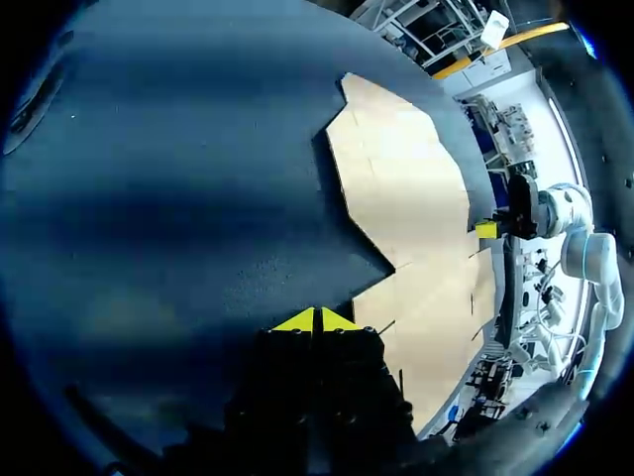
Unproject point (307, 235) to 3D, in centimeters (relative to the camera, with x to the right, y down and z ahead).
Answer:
(-0.6, 0.1, 10.9)

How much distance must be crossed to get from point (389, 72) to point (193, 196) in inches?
11.64

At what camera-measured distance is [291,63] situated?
125mm

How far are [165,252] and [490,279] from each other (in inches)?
16.56

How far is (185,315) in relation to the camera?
0.07m

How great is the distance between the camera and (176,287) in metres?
0.07

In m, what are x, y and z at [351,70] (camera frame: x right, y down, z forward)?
(0.033, -0.166, 0.166)

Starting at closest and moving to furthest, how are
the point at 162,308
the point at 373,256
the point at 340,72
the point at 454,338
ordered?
1. the point at 162,308
2. the point at 373,256
3. the point at 340,72
4. the point at 454,338

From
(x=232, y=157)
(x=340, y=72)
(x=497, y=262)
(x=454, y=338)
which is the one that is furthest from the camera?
(x=497, y=262)

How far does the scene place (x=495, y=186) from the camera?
289.7 cm

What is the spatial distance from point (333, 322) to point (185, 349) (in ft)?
0.23

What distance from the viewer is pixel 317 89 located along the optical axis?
133 mm

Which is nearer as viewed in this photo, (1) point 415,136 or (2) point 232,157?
(2) point 232,157

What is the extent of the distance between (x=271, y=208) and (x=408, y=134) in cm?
17.5

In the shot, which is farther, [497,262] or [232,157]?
[497,262]

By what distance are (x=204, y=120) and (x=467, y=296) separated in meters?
0.33

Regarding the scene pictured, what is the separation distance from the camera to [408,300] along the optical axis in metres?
0.14

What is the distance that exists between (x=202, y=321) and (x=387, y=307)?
11.3cm

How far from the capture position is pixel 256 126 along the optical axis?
10.2cm

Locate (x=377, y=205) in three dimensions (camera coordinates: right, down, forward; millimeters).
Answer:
(41, -19, 139)

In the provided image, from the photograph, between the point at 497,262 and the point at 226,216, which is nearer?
the point at 226,216

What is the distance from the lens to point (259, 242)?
0.09 meters

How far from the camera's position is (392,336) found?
0.13 m
